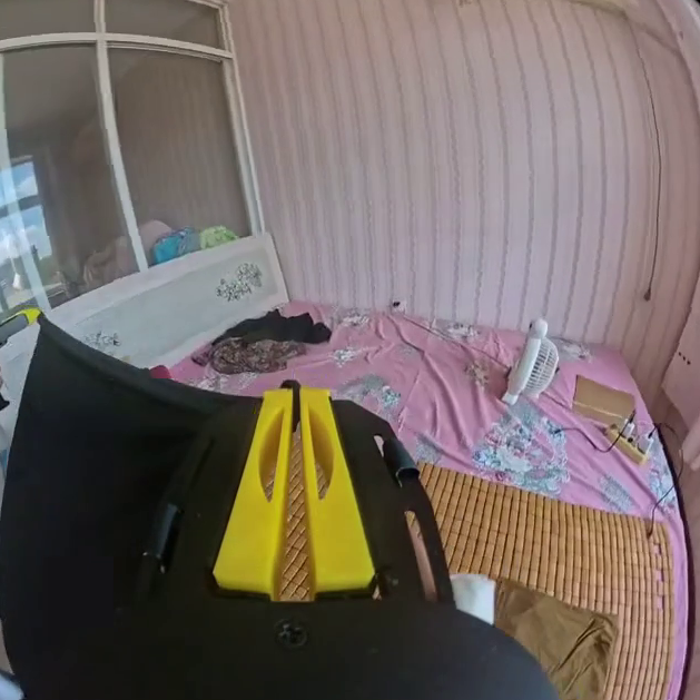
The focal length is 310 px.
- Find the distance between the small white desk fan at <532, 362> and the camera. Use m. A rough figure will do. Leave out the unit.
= 1.0
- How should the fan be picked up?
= Gently by its handle or base, avoiding the grille.
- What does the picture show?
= A gripper's view of a bed with a pink floral sheet, some clothes, a slatted mat and a small white fan.
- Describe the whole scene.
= A black and yellow gripper is held over a bed with a pink floral sheet, in a room with pink striped wallpaper. Dark clothes lie near the white headboard, and a white fan and a power strip with cables sit toward the right. A bamboo-like mat covers part of the bed, with a brown cloth on it.
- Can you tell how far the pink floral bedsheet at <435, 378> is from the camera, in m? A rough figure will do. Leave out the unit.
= 1.3
